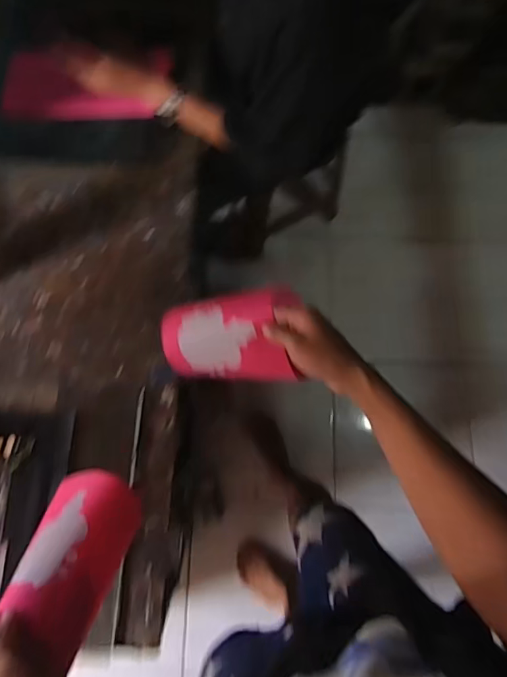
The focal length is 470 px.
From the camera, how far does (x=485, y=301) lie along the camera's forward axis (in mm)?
1790

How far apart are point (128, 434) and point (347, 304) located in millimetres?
1457

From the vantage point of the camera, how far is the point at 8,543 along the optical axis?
0.79m

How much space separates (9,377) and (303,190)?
0.95 meters

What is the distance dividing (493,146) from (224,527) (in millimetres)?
1547

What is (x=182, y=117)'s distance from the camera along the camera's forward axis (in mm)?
774

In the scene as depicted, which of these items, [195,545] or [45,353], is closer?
[45,353]

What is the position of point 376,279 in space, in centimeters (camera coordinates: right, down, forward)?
(52.7, -26.6, 204.6)

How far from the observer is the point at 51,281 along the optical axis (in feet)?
2.83

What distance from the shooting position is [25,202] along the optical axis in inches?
35.12

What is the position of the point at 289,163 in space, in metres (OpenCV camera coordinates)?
(0.058, -0.288, 0.736)

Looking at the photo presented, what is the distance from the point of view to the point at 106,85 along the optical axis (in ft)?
2.52

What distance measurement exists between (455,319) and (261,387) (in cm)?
91.8

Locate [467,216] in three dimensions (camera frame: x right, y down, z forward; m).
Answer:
(0.808, -0.472, 1.772)

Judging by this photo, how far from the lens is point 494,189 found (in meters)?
1.70

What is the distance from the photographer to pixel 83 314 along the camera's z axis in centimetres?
85.6

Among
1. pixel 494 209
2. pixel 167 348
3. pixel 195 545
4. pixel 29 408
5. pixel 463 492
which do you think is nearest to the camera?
pixel 463 492

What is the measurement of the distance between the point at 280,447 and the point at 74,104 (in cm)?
104.7

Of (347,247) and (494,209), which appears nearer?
(494,209)

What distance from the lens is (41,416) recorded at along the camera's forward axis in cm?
81.9

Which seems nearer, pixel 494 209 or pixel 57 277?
pixel 57 277

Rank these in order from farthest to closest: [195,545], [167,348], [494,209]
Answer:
[494,209], [195,545], [167,348]

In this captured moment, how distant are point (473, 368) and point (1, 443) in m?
1.59
